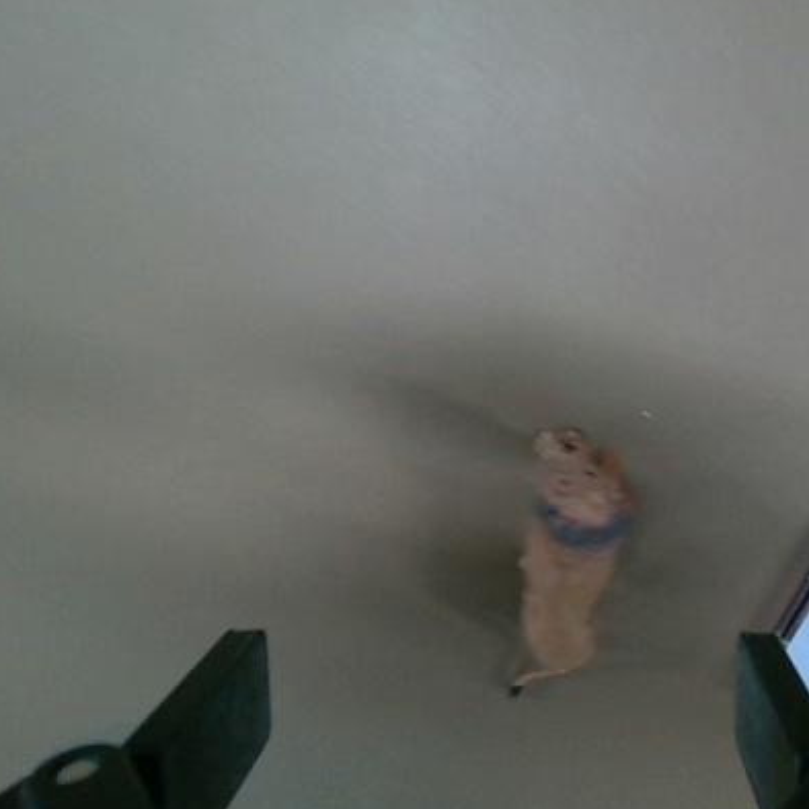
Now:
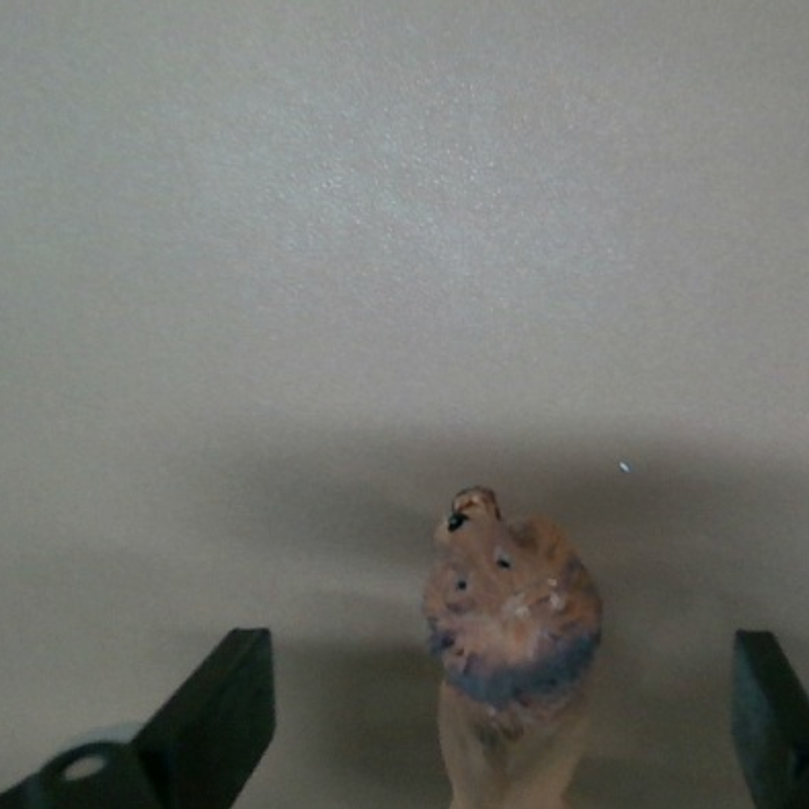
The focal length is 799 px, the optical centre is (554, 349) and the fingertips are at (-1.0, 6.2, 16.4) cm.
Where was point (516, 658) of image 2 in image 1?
[595, 524]
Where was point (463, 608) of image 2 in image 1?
[565, 494]
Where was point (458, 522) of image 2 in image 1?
[566, 448]
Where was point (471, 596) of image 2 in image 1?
[573, 489]
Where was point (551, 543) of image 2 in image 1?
[611, 463]
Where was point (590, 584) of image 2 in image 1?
[631, 488]
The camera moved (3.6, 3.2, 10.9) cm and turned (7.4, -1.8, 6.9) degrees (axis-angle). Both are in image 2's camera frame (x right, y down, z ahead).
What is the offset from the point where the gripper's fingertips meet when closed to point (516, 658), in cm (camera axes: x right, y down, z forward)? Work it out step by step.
Same point in image 1: (595, 524)
Lens distortion: small
With the camera's turn undone = (595, 524) rotated by (-7.4, 1.8, -6.9) degrees = (650, 628)
Disparity in x = 650 - 516 = 134 px
Pixels from centre = 650 - 554 = 96 px
Depth = (focal length * move right - pixels from centre * move ahead) / disparity = (799 * 3.6 - 96 * 10.9) / 134 = (2876.4 - 1046.4) / 134 = 1830 / 134 = 13.7 cm
Right of the camera = (x - centre x) * depth / focal length = (516 - 554) * 13.7 / 799 = -0.7 cm
Down from the camera = (y - centre y) * depth / focal length = (658 - 349) * 13.7 / 799 = 5.3 cm
From the fingertips = (right, down, depth) - fingertips = (-0.7, 5.3, 13.7) - (-1.0, 6.2, 16.4) = (0.3, -0.9, -2.7) cm
Between the fingers? maybe
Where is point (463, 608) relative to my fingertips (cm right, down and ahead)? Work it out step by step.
Same point in image 1: (565, 494)
Lens distortion: small
With the camera's turn undone = (565, 494) rotated by (-7.4, 1.8, -6.9) degrees = (615, 600)
Disparity in x = 615 - 463 = 152 px
Pixels from centre = 615 - 554 = 61 px
Depth = (focal length * move right - pixels from centre * move ahead) / disparity = (799 * 3.6 - 61 * 10.9) / 152 = (2876.4 - 664.9) / 152 = 2211.5 / 152 = 14.5 cm
Right of the camera = (x - centre x) * depth / focal length = (463 - 554) * 14.5 / 799 = -1.7 cm
Down from the camera = (y - centre y) * depth / focal length = (608 - 349) * 14.5 / 799 = 4.7 cm
From the fingertips = (right, down, depth) - fingertips = (-1.7, 4.7, 14.5) - (-1.0, 6.2, 16.4) = (-0.7, -1.5, -1.9) cm
Between the fingers? maybe
